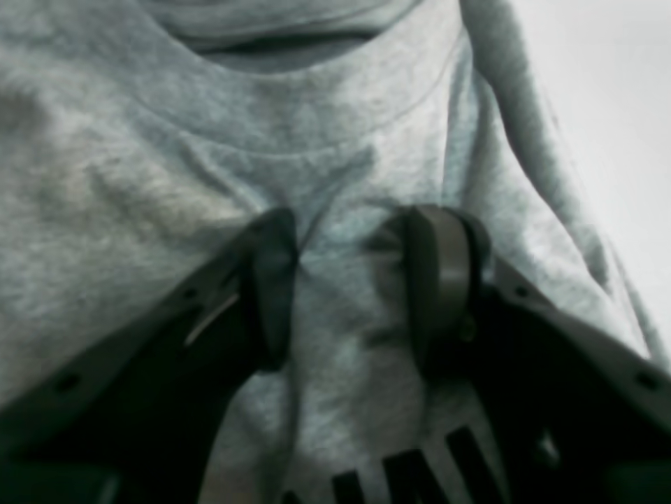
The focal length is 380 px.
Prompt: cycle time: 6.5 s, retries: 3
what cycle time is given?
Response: The cycle time is 6.5 s.

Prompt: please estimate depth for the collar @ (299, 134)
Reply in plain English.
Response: In camera coordinates, the collar @ (299, 134) has a depth of 4.5 inches.

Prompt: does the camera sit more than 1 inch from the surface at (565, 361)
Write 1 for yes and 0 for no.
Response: 1

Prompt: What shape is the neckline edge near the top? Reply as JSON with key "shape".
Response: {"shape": "curved"}

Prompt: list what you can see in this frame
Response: A crumpled grey garment with black markings, two dark gripper fingers, and a pale surface behind.

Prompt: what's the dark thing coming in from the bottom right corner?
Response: a gripper finger

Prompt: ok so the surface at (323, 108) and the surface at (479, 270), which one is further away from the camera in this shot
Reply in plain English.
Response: As for the surface at (323, 108) and the surface at (479, 270), the farther away is the surface at (323, 108).

